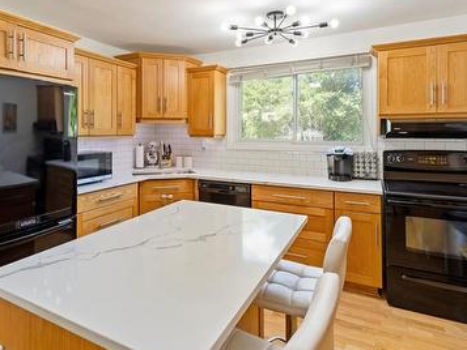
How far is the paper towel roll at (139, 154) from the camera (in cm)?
396.7
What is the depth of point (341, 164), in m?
3.082
